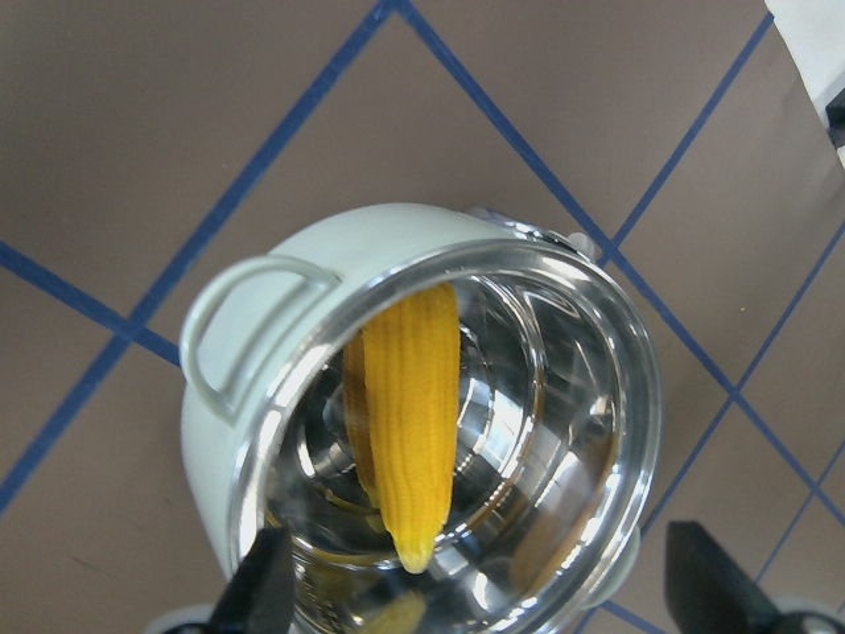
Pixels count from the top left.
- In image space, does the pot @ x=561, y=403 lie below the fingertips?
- Nope.
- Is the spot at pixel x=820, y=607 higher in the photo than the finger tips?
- Nope.
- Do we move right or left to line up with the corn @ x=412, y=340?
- That's left.
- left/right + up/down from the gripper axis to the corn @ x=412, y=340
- It's 19 millimeters left and 32 millimeters up in the gripper's frame.
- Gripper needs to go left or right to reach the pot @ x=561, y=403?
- Right, that's it.
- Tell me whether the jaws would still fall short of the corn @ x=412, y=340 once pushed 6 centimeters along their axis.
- yep
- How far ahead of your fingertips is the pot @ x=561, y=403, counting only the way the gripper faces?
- About 217 millimeters, forward only.
